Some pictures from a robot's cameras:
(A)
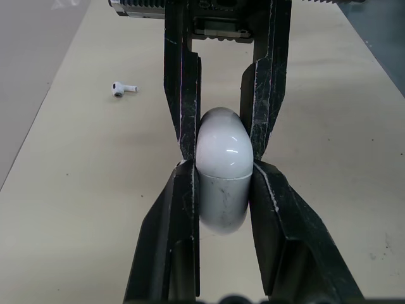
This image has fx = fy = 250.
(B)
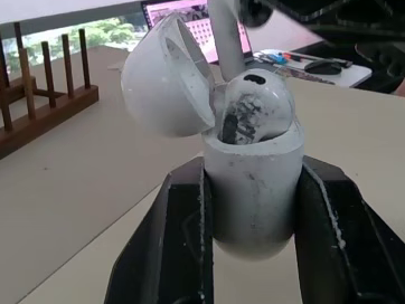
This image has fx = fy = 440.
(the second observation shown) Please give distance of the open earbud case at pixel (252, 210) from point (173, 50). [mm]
about 33 mm
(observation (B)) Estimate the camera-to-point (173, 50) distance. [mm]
about 77 mm
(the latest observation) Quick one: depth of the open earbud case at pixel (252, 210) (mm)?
about 83 mm
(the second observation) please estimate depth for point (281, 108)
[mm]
about 81 mm
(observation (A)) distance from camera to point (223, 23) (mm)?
about 115 mm
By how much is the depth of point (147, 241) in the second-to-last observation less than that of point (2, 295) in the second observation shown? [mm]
210 mm
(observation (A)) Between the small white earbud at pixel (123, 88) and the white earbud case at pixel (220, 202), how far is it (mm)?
about 238 mm
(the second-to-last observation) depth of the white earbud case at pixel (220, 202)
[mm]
about 81 mm
